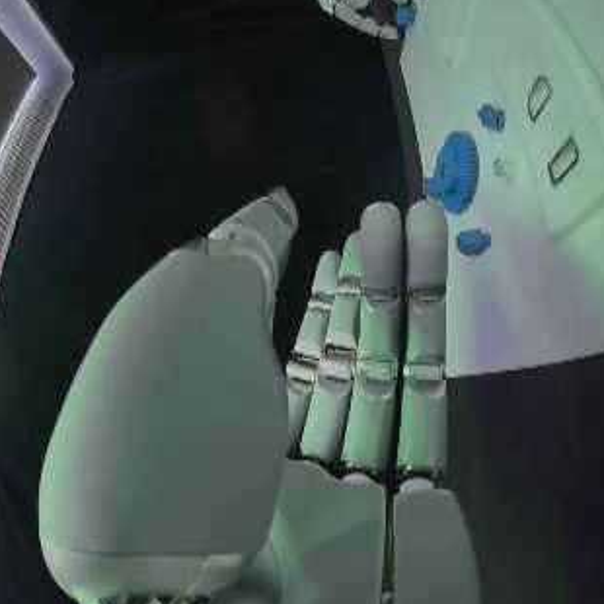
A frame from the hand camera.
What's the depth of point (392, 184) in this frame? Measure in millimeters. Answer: Approximately 655 mm
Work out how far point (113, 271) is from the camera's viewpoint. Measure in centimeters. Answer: Approximately 68 cm
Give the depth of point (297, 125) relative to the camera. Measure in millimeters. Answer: Approximately 708 mm
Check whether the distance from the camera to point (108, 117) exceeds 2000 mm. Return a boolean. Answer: False
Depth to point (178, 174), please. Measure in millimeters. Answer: Approximately 728 mm
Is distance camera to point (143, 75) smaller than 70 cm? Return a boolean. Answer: False
